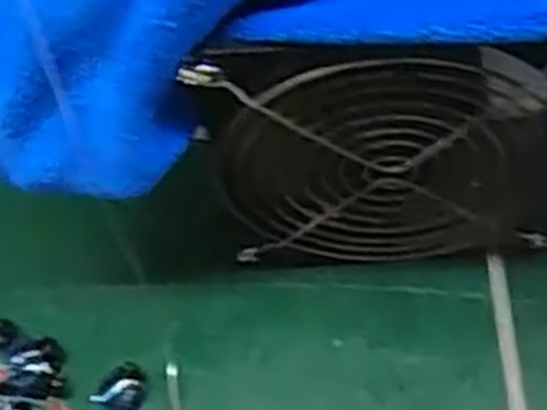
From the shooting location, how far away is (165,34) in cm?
27.8

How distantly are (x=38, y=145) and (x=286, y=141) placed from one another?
0.078 metres

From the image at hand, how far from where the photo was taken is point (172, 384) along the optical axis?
1.163ft

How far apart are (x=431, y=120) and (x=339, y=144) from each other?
0.099 ft

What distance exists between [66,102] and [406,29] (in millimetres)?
107

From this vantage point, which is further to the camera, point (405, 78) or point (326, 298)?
point (326, 298)

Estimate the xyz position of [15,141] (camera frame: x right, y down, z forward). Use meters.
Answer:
(-0.081, -0.020, 0.322)

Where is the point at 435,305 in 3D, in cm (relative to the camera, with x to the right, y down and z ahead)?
(6.0, 3.7, 36.5)

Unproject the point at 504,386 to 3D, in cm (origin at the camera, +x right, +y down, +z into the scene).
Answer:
(8.1, 6.4, 34.5)

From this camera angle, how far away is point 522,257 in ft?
1.215

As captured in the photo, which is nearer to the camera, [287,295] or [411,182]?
[411,182]

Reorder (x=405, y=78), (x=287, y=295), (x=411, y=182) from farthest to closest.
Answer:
(x=287, y=295)
(x=411, y=182)
(x=405, y=78)

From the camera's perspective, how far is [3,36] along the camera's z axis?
1.006 ft

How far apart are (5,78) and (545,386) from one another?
20.6cm

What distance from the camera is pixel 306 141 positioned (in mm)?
320

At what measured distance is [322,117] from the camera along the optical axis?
306 millimetres

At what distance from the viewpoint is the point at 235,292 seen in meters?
0.376

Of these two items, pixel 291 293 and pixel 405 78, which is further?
pixel 291 293

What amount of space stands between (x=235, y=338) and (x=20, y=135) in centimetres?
10.5

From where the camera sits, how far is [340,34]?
0.273m

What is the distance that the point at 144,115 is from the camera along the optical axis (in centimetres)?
29.7

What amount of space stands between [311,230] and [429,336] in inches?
2.27

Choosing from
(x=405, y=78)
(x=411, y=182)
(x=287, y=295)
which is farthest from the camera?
(x=287, y=295)
